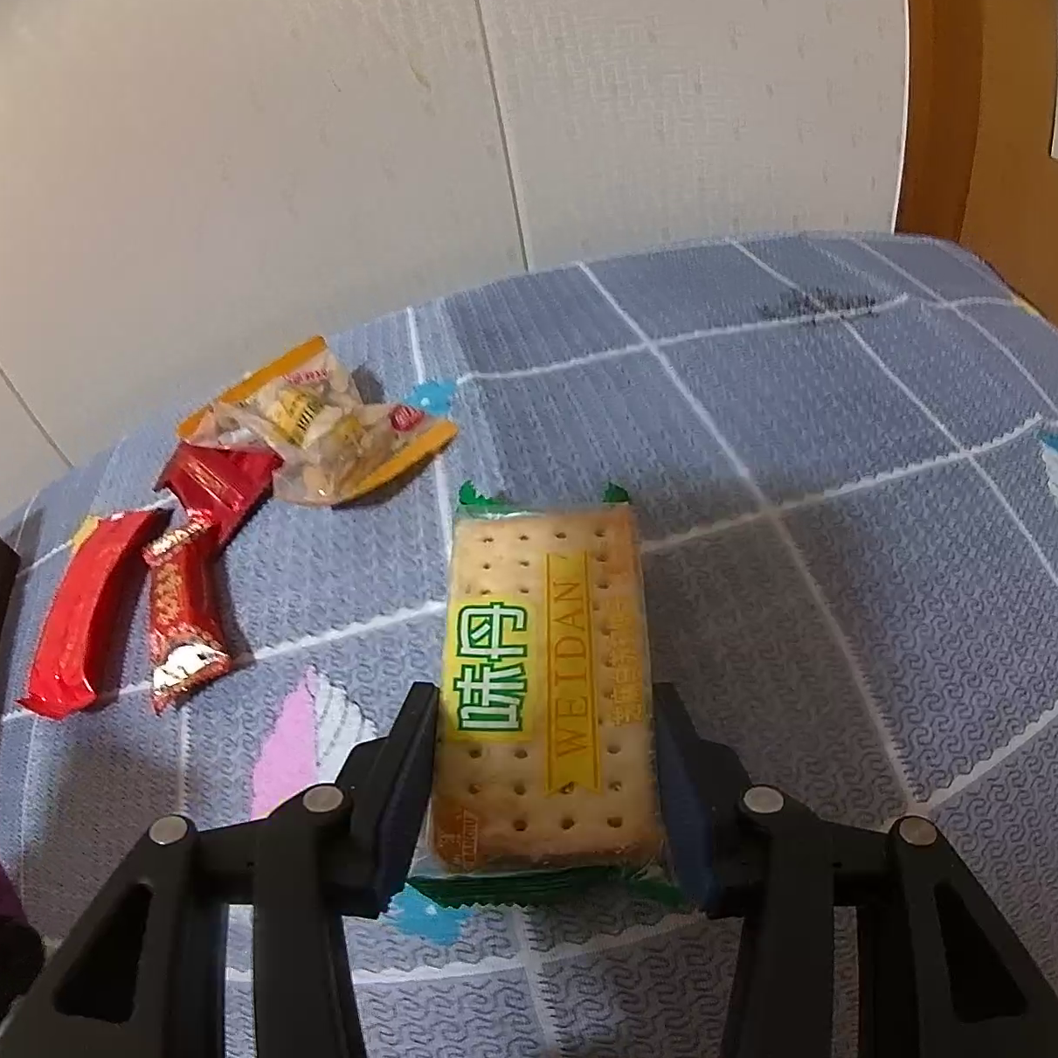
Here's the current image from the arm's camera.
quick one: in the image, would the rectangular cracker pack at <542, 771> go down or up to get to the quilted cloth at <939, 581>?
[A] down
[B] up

B

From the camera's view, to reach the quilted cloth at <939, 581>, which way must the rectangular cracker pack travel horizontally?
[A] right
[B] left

A

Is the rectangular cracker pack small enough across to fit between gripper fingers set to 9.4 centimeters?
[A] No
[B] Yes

B

